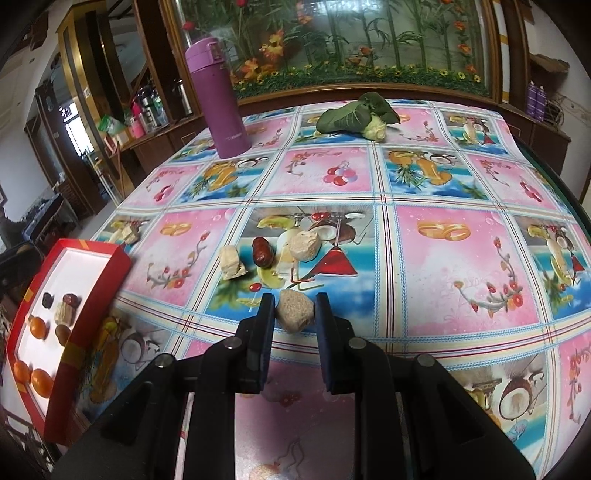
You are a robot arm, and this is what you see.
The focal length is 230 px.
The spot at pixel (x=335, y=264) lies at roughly 7 in from the camera.
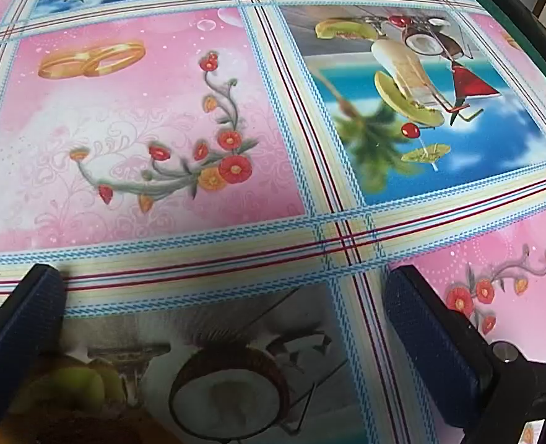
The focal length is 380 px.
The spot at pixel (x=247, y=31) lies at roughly 7 in from the camera.
